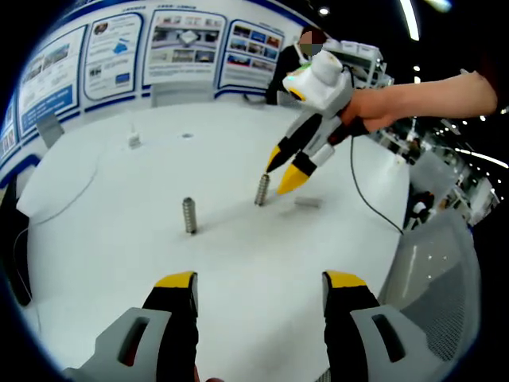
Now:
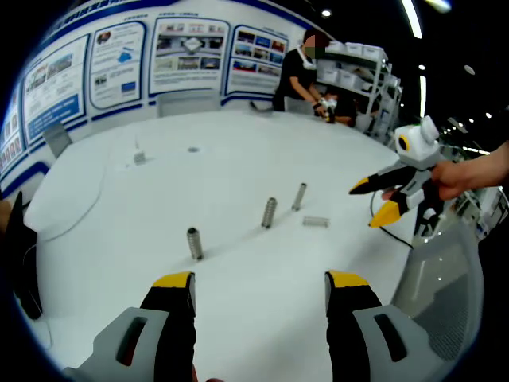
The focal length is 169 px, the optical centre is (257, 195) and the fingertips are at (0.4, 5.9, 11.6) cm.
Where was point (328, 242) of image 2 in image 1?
[320, 224]
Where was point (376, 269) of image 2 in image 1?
[367, 252]
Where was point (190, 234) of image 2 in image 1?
[186, 204]
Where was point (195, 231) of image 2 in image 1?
[190, 202]
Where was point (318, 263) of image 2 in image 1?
[311, 246]
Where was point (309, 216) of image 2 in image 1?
[301, 196]
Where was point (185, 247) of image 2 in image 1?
[180, 220]
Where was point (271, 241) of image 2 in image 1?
[265, 219]
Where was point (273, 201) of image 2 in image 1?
[267, 178]
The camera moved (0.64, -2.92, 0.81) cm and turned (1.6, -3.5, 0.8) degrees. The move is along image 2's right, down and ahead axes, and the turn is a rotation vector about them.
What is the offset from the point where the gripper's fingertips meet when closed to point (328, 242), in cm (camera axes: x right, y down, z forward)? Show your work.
Same point in image 1: (320, 224)
Lens distortion: too large to triangulate
Estimated depth ≈ 26.8 cm
Right of the camera ≈ 12.3 cm
Down from the camera ≈ 8.3 cm
Offset = (right, down, depth) - fingertips = (12.3, 8.3, 26.8) - (0.4, 5.9, 11.6) = (11.9, 2.4, 15.2) cm
Between the fingers? no
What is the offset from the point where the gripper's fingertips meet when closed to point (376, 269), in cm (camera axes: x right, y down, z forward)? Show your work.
Same point in image 1: (367, 252)
Lens distortion: too large to triangulate
Estimated depth ≈ 22.4 cm
Right of the camera ≈ 21.1 cm
Down from the camera ≈ 13.2 cm
Offset = (right, down, depth) - fingertips = (21.1, 13.2, 22.4) - (0.4, 5.9, 11.6) = (20.7, 7.3, 10.8) cm
Between the fingers? no
